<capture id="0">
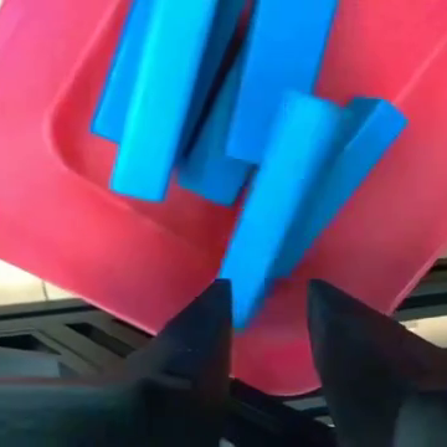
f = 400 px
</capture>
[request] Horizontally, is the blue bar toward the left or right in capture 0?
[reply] Right
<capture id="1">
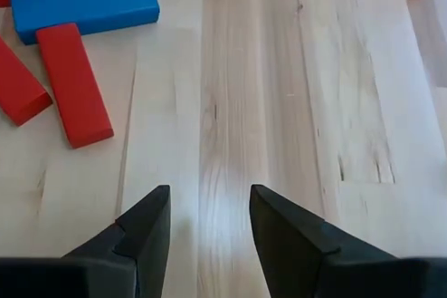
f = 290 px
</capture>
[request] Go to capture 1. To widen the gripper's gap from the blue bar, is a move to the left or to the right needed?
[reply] Right
